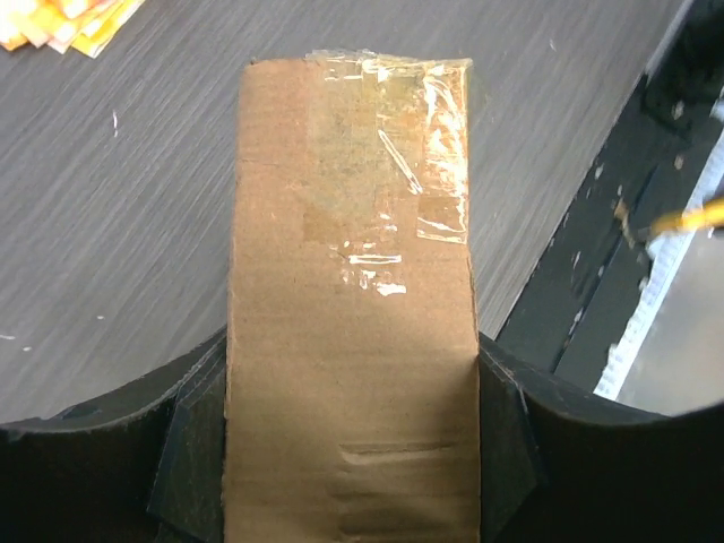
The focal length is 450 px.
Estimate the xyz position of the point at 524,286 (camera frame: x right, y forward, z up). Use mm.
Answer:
(148, 408, -12)

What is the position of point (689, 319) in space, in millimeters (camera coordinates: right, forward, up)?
(320, 431, -45)

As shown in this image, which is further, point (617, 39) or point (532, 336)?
point (617, 39)

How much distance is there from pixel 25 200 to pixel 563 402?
1.351 feet

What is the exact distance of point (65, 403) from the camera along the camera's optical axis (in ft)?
1.09

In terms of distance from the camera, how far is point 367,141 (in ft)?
0.37

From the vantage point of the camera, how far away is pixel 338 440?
103 mm

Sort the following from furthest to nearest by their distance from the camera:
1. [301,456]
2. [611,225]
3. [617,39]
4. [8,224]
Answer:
[617,39], [611,225], [8,224], [301,456]

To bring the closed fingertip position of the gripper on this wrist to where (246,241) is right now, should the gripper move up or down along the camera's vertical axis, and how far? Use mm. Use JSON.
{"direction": "up", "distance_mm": 26}

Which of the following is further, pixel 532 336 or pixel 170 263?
pixel 532 336

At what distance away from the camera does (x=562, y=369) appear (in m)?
0.40

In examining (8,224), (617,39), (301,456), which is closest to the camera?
(301,456)

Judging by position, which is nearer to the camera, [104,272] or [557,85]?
[104,272]

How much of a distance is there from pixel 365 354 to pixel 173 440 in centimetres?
4.5

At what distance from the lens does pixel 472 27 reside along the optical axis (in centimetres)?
43.5

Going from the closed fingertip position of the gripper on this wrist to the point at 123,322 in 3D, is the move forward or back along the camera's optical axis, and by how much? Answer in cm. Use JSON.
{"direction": "forward", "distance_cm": 19.8}

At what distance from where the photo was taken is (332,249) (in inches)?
4.27

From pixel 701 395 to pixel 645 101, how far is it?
298mm

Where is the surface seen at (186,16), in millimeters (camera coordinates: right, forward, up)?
(-156, 388, 227)

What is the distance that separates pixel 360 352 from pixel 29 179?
0.37 metres

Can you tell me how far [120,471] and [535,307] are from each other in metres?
0.40

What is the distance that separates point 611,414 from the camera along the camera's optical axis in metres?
0.07

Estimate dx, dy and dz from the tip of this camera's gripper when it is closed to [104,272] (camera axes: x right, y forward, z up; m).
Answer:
(-0.202, 0.200, 0.020)

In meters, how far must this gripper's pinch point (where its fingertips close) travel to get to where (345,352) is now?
0.04

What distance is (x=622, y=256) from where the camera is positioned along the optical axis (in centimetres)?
42.7

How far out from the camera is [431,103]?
11.7cm

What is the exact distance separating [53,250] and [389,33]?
349 millimetres
